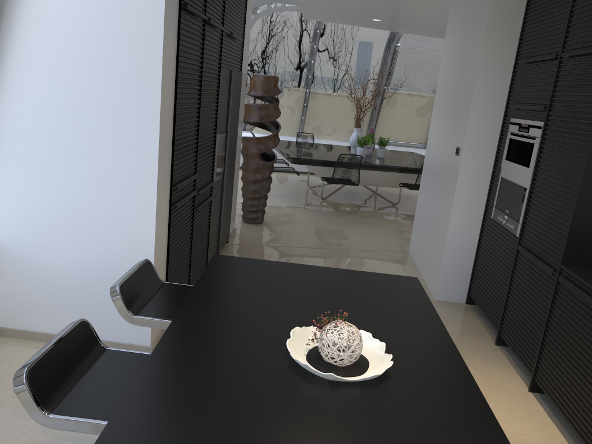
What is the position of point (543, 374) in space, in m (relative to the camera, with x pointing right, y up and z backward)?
(1.50, -0.92, -3.11)

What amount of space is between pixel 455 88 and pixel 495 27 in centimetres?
80

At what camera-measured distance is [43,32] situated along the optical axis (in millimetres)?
2757

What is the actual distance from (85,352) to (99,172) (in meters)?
1.50

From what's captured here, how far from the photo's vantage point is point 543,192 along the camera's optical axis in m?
3.37

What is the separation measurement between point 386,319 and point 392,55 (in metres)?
9.24

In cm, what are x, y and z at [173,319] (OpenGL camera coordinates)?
(-43, -34, -179)

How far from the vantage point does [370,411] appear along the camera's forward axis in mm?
1389

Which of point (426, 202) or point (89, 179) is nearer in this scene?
point (89, 179)

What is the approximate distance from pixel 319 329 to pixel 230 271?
2.36ft

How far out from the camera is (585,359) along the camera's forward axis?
2.67 meters

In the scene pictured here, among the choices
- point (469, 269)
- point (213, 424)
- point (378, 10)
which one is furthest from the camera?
point (378, 10)

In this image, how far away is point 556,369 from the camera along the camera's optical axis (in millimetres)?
2954

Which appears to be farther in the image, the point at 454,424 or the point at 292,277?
the point at 292,277

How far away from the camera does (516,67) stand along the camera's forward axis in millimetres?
4078

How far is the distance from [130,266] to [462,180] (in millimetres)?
2794

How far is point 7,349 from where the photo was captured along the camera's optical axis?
121 inches

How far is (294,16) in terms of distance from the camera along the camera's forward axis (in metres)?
9.78

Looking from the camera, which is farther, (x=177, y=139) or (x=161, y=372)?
(x=177, y=139)

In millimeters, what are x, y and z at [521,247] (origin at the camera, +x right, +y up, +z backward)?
(1567, -179, -3567)

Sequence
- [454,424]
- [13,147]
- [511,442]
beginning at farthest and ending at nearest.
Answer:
[13,147] → [511,442] → [454,424]

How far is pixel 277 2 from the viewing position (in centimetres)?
831

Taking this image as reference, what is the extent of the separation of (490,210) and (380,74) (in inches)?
281
